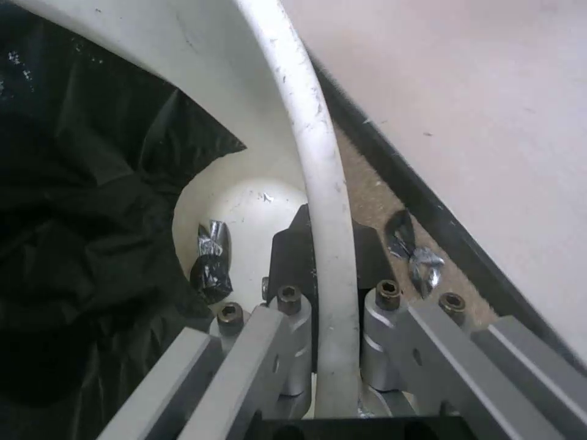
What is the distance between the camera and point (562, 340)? about 0.384 m
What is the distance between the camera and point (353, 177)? about 0.465 m
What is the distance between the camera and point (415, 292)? about 0.432 m
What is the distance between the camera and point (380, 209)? about 0.457 m
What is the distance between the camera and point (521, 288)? about 0.389 m
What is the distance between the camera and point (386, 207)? about 0.458 m
